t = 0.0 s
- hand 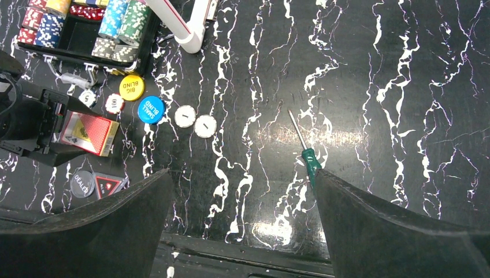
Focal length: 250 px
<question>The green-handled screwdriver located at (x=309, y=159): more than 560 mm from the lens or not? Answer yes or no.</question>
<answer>No.</answer>
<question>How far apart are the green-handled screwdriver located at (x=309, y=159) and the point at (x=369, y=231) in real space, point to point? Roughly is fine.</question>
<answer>Measured in 3D, the distance from the green-handled screwdriver located at (x=309, y=159) to the point at (x=369, y=231) is 283 mm.</answer>
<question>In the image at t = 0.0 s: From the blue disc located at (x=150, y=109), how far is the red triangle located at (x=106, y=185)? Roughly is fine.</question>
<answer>The estimated distance from the red triangle located at (x=106, y=185) to the blue disc located at (x=150, y=109) is 159 mm.</answer>
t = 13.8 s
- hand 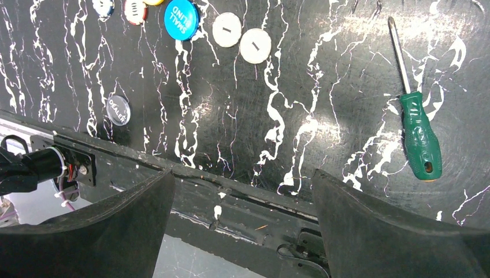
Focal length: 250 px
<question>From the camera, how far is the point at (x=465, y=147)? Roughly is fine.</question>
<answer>Relative to the camera, the point at (x=465, y=147) sits at a depth of 240 mm.</answer>
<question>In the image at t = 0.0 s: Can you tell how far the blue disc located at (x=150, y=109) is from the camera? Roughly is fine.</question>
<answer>Judging by eye, the blue disc located at (x=150, y=109) is 445 mm from the camera.</answer>
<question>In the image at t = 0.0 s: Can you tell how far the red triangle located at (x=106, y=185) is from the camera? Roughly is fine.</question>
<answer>The range from the camera to the red triangle located at (x=106, y=185) is 451 mm.</answer>
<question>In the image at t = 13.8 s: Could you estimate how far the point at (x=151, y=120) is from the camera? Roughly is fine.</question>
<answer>Relative to the camera, the point at (x=151, y=120) sits at a depth of 397 mm.</answer>
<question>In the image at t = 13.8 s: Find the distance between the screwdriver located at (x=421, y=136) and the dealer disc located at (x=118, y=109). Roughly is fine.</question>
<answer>The distance separating the screwdriver located at (x=421, y=136) and the dealer disc located at (x=118, y=109) is roughly 422 mm.</answer>
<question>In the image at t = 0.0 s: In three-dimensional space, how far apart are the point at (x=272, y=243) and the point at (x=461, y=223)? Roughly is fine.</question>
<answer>In the real scene, the point at (x=272, y=243) and the point at (x=461, y=223) are separated by 252 mm, point to point.</answer>
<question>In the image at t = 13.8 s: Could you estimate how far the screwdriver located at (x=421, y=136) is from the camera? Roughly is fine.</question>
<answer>The distance between the lens and the screwdriver located at (x=421, y=136) is 234 mm.</answer>
